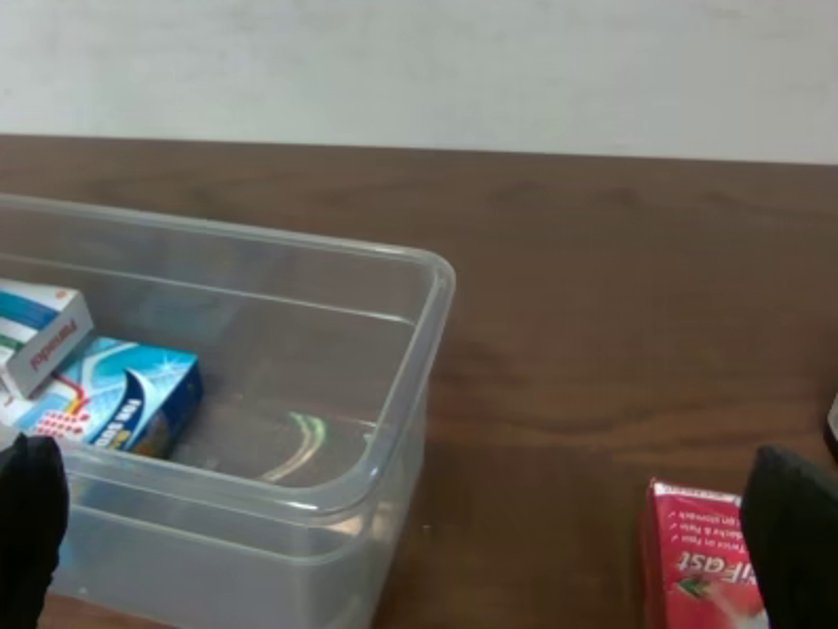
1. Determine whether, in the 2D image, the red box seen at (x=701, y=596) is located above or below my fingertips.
Below.
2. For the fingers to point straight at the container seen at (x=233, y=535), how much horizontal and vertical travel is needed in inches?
1.9 inches to the left, 3.2 inches down.
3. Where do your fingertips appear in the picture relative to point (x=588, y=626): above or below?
Above.
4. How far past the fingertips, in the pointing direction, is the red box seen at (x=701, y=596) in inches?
3.3 inches.
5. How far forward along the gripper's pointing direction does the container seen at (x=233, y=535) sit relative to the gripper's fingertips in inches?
2.7 inches.
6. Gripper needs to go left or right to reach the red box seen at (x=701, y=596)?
Right.
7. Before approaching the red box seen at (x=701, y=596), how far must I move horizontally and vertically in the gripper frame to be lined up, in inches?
3.8 inches to the right, 4.9 inches down.
